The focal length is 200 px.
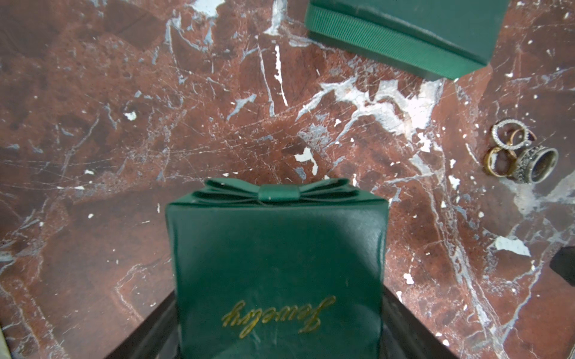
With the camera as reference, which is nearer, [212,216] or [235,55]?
[212,216]

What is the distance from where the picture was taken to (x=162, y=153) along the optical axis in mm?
124

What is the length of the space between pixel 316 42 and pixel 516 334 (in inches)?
9.32

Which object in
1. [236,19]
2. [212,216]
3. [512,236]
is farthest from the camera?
[512,236]

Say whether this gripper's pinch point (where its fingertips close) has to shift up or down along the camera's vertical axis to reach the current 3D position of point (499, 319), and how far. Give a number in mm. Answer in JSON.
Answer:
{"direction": "down", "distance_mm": 44}

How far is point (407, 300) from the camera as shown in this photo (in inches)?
5.51

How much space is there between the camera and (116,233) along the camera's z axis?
0.128 metres

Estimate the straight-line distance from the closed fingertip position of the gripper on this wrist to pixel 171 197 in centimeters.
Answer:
8.8

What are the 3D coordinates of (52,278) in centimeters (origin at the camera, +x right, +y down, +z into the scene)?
(-15.1, 6.1, 13.0)

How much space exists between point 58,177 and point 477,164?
26.5cm

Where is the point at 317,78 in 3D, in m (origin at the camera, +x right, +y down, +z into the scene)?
(0.019, -0.057, 0.122)

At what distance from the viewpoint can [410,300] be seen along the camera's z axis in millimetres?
140

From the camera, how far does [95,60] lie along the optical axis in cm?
11.7

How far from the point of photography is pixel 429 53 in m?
0.094

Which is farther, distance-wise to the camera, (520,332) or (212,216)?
(520,332)

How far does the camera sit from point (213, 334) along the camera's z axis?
0.079 meters

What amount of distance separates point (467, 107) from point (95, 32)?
227mm

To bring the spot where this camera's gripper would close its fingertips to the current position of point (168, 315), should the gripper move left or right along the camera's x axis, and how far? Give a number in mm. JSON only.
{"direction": "left", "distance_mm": 43}

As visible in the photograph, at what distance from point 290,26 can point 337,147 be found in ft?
0.238

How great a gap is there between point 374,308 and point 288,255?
0.041 metres

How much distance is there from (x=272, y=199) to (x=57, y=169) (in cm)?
14.4

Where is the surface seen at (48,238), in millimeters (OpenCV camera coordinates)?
(-150, 35, 127)

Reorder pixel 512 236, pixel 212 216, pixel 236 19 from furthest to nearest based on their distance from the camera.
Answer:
pixel 512 236 → pixel 236 19 → pixel 212 216

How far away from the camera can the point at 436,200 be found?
133 mm

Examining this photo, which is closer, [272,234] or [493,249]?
[272,234]

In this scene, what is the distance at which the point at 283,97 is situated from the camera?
12.3cm

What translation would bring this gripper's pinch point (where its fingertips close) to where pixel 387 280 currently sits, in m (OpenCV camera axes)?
(0.069, 0.015, 0.043)
